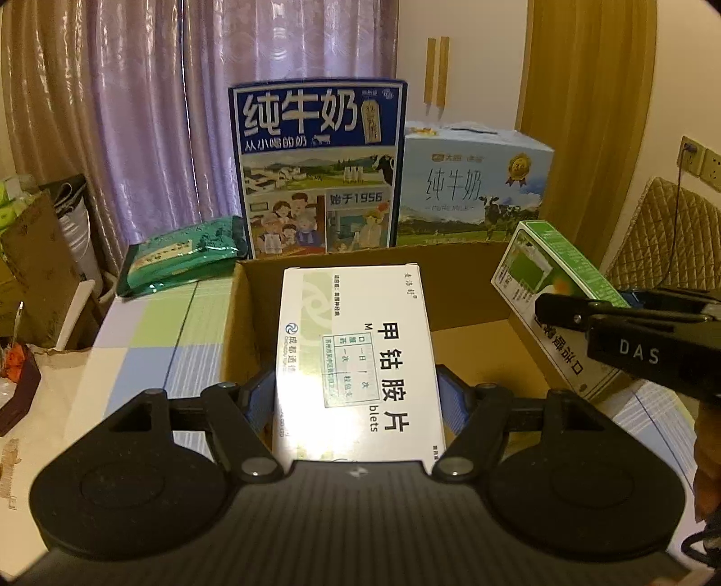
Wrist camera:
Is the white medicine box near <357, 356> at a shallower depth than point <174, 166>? yes
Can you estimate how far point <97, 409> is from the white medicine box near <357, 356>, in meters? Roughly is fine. 0.36
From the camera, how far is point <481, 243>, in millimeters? 343
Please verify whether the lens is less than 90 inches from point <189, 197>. yes
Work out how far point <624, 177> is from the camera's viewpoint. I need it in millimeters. 710
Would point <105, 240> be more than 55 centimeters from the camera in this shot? yes
